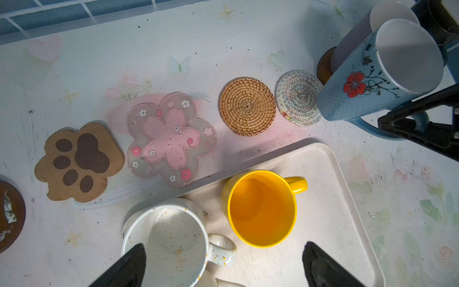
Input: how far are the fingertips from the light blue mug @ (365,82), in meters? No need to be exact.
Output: Looks like 0.21 m.
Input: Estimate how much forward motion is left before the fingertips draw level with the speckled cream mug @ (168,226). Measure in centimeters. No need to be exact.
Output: About 12 cm.
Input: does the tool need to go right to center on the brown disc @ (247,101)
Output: Yes.
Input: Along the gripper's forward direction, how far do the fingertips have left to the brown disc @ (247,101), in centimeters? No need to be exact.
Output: Still 25 cm.
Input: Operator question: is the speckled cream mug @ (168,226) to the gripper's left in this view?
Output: Yes.
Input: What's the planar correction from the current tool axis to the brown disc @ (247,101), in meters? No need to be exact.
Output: You'd move 0.04 m right and 0.03 m up.
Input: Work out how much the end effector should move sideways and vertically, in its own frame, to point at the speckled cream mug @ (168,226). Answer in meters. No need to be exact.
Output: It's 0.09 m left and 0.13 m down.
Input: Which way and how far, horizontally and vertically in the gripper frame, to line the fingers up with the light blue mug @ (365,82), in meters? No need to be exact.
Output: You'd move 0.15 m right and 0.07 m up.
